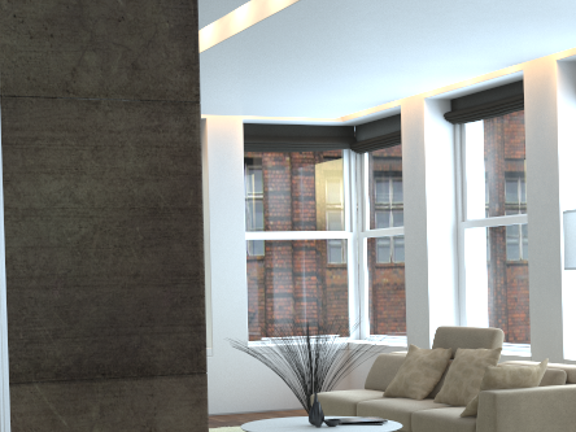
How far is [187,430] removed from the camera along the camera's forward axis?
4177 mm

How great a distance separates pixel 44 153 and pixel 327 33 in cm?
417

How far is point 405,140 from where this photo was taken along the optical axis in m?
11.3

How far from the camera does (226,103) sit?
10.7 meters

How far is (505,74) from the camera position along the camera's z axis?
32.5 feet

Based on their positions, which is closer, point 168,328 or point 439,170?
point 168,328

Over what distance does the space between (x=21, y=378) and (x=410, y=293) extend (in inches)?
297

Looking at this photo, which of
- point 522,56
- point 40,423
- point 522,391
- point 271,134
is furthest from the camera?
point 271,134

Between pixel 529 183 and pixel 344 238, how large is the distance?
336 cm

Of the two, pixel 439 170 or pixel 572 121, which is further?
pixel 439 170

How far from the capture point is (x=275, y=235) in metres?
12.3

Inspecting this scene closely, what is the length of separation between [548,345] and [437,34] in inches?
110

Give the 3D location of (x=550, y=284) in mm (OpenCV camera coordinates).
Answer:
(2051, 549, 9348)

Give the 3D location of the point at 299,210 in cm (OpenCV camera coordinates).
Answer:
(11, -5, 1247)

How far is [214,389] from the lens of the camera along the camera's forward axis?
1152 cm

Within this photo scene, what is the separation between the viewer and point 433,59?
9021mm

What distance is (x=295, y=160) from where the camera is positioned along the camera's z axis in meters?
12.5

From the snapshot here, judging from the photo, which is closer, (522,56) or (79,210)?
(79,210)

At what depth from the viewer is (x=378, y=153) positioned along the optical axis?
12.4 metres

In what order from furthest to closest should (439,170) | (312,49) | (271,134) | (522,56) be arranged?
(271,134), (439,170), (522,56), (312,49)

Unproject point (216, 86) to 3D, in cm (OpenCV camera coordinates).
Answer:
(-61, -109, 979)

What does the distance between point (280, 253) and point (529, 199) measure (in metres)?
3.42

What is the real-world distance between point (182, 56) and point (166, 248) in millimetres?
711
